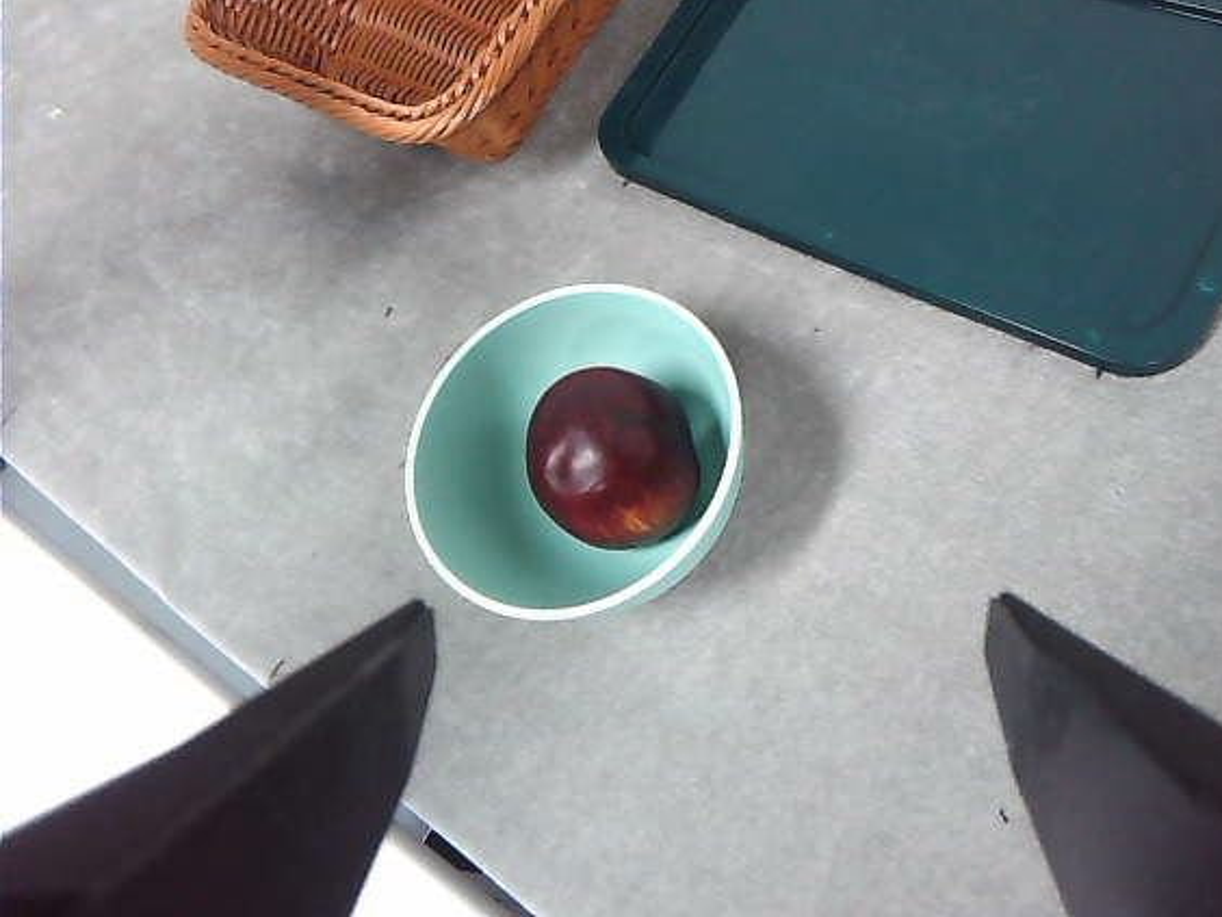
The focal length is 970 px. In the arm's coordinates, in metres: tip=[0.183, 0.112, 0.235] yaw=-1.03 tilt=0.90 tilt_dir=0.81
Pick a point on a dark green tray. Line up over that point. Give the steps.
Dark green tray: at (973, 115)
Spot straight below the gripper: (922, 803)
Offset right in the picture: about 0.046 m
Offset up in the picture: about 0.255 m
Picture right, in the arm's axes = (cos(yaw), sin(yaw)) = (cos(-1.03), sin(-1.03)) = (0.515, -0.857)
Picture up, in the arm's axes = (-sin(yaw), cos(yaw)) = (0.857, 0.515)
Move = offset right * picture right + offset up * picture up = 0.046 * (0.515, -0.857) + 0.255 * (0.857, 0.515) = (0.242, 0.092) m
New position = tip + move = (0.183, 0.112) + (0.242, 0.092) = (0.425, 0.204) m
Length of the move = sqrt(0.242^2 + 0.092^2) = 0.259 m
Already lined up (within 0.02 m)? 0.259 >= 0.02, so no
